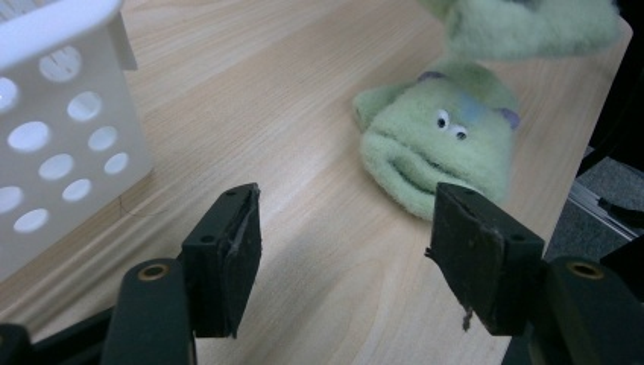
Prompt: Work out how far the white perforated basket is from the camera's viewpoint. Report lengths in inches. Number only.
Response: 3.4

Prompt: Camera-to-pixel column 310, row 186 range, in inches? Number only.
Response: 6.1

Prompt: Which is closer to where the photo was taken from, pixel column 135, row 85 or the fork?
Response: Not in the image.

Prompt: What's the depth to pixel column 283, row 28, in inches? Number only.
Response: 8.3

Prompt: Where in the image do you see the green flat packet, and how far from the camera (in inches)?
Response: Not found.

